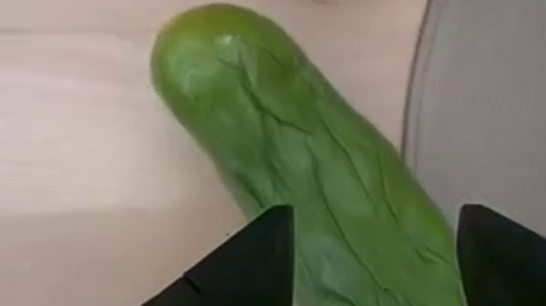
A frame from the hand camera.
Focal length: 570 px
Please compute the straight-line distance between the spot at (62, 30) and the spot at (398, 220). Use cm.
approx. 9.5 cm
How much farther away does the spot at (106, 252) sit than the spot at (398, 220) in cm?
approx. 2.1 cm
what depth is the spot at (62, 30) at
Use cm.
approx. 14.6 cm
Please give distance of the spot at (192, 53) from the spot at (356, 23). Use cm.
approx. 5.1 cm
